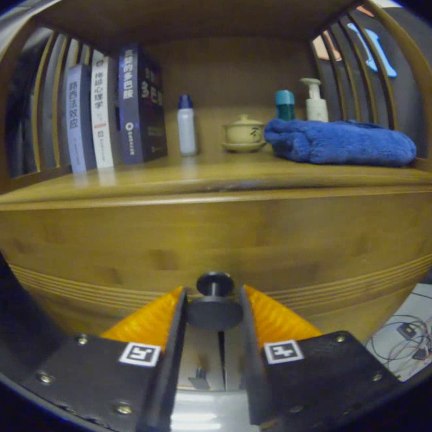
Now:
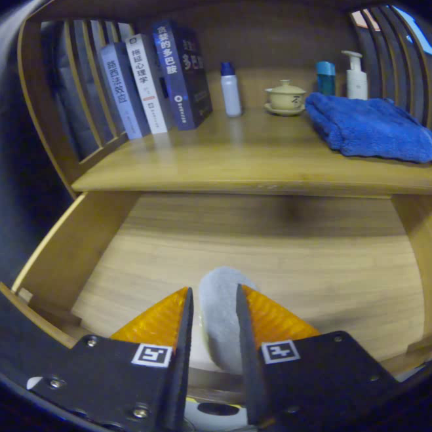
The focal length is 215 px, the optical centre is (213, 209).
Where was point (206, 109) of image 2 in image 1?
[159, 148]
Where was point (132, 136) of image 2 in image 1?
[76, 168]
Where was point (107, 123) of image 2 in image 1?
[53, 147]
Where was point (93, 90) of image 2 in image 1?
[49, 108]
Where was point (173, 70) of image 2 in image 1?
[129, 95]
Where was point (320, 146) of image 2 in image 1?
[285, 162]
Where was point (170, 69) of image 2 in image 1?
[126, 94]
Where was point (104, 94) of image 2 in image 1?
[58, 115]
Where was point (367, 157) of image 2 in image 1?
[344, 165]
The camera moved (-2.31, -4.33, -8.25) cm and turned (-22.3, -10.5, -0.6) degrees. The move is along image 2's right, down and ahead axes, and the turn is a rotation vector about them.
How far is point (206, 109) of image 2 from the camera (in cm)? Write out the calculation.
In image 1: (159, 148)
Lens distortion: too large to triangulate
Depth ≈ 42.3 cm
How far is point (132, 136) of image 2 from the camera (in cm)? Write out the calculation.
In image 1: (76, 168)
Lens distortion: too large to triangulate
Depth ≈ 38.7 cm
